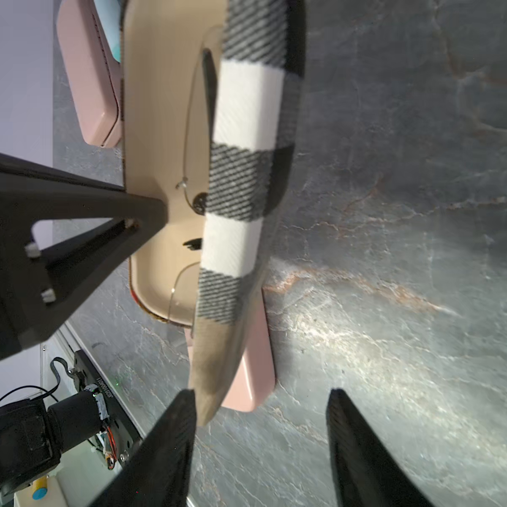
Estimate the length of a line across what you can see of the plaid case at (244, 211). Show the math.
Actual size ≈ 1.9 cm
Edge pixels: (206, 207), (278, 215)
Size in pixels = √((278 - 206)² + (215 - 207)²) = 72 px
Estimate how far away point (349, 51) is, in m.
0.159
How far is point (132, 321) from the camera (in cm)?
35.0
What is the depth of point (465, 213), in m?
0.133
